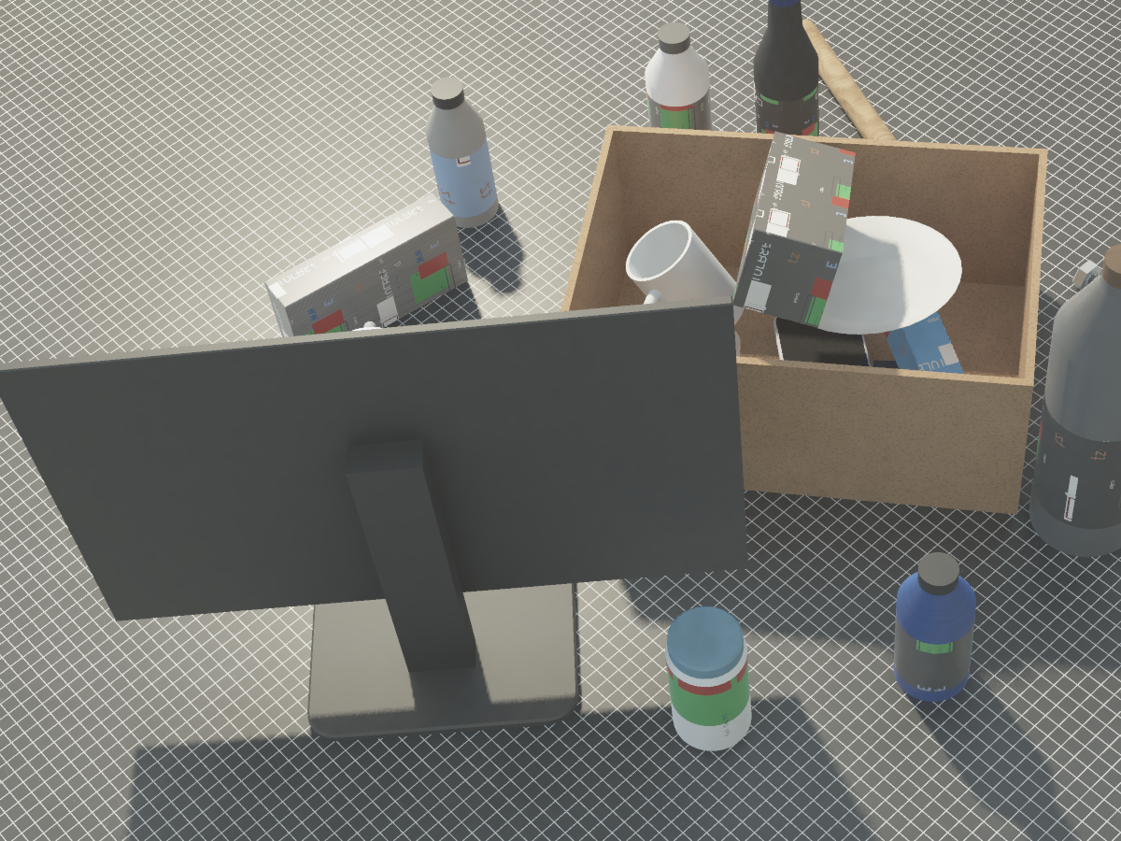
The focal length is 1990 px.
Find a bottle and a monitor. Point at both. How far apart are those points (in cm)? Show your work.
Bottle: at (934, 630), depth ≈ 148.5 cm
Monitor: at (404, 492), depth ≈ 142.8 cm
Difference in the image plane ≈ 40.5 cm
Depth difference = 148.5 - 142.8 = 5.7 cm
Straight-line distance = √(difference in the image plane² + depth difference²) = √(40.5² + 5.7²) = 40.9 cm
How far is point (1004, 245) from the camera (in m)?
1.776
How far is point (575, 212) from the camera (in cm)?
193.6
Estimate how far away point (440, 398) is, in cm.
138.8
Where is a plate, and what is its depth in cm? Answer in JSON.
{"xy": [889, 276], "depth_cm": 168.8}
